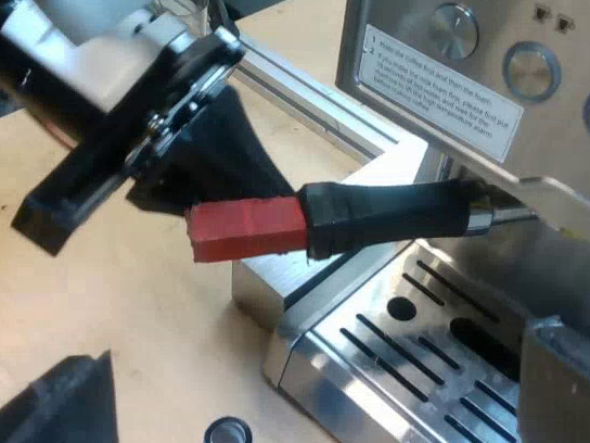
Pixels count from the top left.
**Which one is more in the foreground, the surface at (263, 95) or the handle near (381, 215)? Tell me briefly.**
The handle near (381, 215), it seems.

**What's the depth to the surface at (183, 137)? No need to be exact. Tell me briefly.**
About 11 inches.

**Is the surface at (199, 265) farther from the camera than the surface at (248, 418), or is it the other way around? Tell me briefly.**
The surface at (199, 265) is further.

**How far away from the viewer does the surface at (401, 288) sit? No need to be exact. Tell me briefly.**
The camera is 17 inches from the surface at (401, 288).

